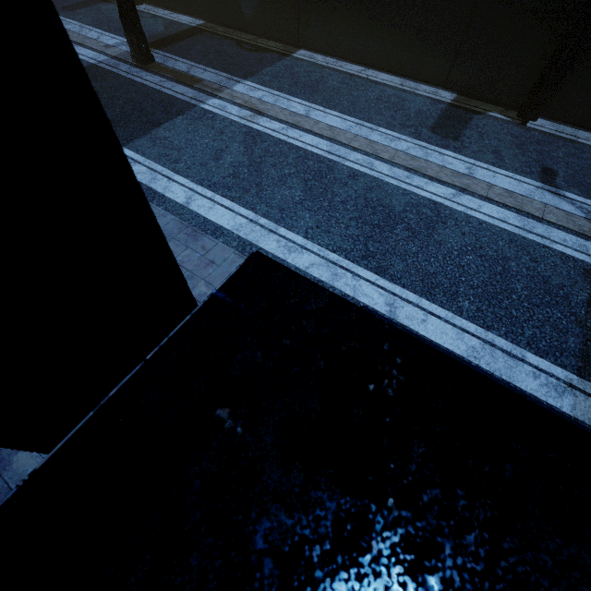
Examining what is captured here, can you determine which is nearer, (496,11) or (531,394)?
(531,394)

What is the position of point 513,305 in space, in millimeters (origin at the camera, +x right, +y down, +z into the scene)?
(3996, 177, 5406)

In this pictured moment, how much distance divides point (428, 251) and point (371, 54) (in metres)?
9.09

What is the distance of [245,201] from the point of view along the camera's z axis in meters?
6.75

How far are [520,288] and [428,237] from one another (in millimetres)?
1940

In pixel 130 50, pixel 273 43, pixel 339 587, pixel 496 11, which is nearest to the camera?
pixel 339 587

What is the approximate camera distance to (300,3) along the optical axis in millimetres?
10828

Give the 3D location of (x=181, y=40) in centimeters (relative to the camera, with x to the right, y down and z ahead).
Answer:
(-462, -1034, 1197)

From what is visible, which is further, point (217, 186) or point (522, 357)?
point (217, 186)

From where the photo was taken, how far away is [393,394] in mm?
641

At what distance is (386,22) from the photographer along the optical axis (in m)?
9.84

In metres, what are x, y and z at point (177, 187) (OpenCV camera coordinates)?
(-2.77, -2.53, 6.95)

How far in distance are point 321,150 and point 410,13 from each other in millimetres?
5955

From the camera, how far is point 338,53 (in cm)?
1127

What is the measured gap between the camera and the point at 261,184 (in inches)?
280

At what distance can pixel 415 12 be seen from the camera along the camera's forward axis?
9.27 m

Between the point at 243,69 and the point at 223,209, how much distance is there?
736 centimetres

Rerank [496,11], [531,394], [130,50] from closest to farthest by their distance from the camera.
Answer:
[531,394], [496,11], [130,50]

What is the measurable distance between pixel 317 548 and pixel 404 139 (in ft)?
31.8

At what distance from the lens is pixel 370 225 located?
21.1 ft

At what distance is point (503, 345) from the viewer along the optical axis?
16.3ft

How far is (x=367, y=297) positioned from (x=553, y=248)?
4.31 metres
